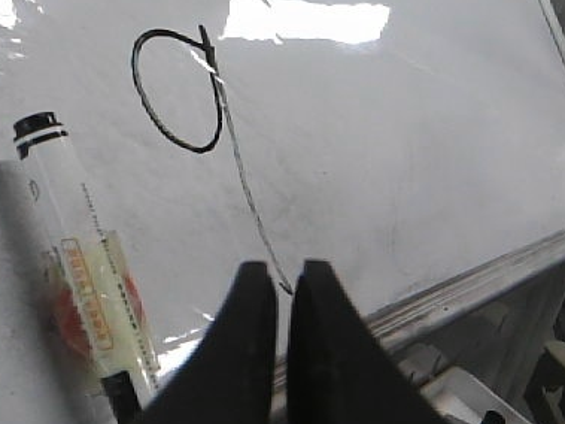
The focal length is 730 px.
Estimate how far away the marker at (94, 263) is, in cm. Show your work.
Real size ≈ 1.6 cm
Endpoints: (63, 275), (115, 256)
Apparent size = √((115 - 63)² + (275 - 256)²) = 55 px
Depth = focal length · real size / apparent size = 730 · 1.6 / 55 = 21.2 cm
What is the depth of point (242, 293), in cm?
9.9
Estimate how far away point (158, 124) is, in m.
0.283
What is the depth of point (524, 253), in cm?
47.5
